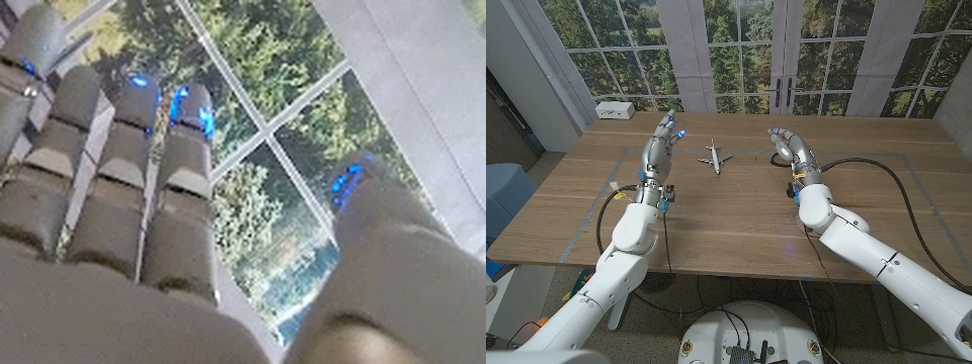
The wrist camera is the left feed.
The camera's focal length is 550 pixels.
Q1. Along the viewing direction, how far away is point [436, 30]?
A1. about 61.5 cm

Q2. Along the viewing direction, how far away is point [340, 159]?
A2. about 60.2 cm

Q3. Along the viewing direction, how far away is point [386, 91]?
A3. about 60.7 cm

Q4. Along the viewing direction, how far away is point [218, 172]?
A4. about 56.3 cm

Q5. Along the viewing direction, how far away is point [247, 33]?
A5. about 55.2 cm

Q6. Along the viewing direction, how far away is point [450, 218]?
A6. about 65.3 cm

